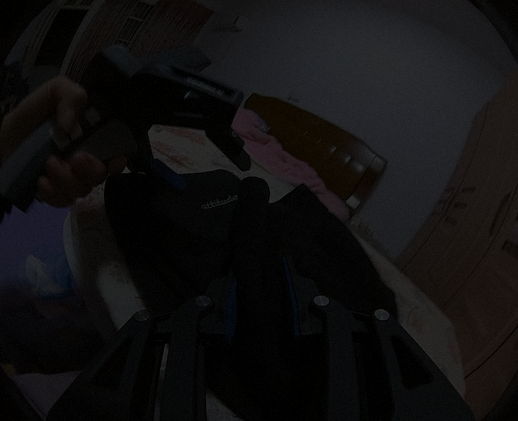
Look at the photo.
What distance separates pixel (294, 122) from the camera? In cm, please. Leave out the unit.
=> 189.4
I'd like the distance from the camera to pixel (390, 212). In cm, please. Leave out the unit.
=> 154.1
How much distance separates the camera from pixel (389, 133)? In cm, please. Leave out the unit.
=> 146.4
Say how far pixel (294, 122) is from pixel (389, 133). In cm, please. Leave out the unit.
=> 97.9
